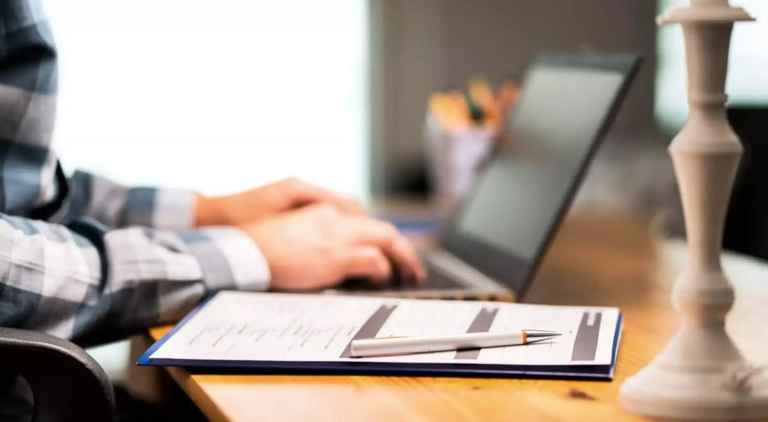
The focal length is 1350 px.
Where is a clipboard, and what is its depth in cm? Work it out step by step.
Pixel: (379, 364)
Opposite edges: (153, 345), (617, 349)
Apparent size = √((617 - 153)² + (349 - 345)²) = 464 px
True size ≈ 28.9 cm
Depth = focal length × true size / apparent size = 1350 × 28.9 / 464 = 84.1 cm
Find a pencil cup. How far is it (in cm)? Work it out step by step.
Pixel: (454, 163)
Opposite edges: (440, 219), (461, 130)
Apparent size = √((461 - 440)² + (219 - 130)²) = 91 px
True size ≈ 10.5 cm
Depth = focal length × true size / apparent size = 1350 × 10.5 / 91 = 155.8 cm
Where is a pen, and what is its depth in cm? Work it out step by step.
Pixel: (445, 342)
Opposite edges: (350, 348), (559, 334)
Apparent size = √((559 - 350)² + (348 - 334)²) = 209 px
True size ≈ 13.2 cm
Depth = focal length × true size / apparent size = 1350 × 13.2 / 209 = 85.3 cm
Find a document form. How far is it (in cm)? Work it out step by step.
Pixel: (383, 318)
Opposite edges: (176, 330), (613, 334)
Apparent size = √((613 - 176)² + (334 - 330)²) = 437 px
True size ≈ 29.3 cm
Depth = focal length × true size / apparent size = 1350 × 29.3 / 437 = 90.5 cm
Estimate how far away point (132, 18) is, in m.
1.906
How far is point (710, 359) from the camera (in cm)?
77.5
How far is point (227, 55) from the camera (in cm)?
199.2
